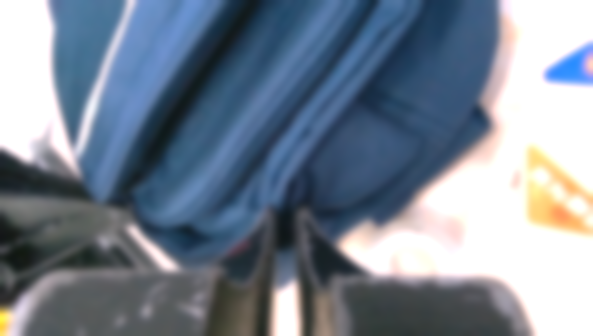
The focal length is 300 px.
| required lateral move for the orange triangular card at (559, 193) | right |
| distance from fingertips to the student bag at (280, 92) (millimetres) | 60 |
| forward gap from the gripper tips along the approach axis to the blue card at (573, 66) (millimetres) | 26 |
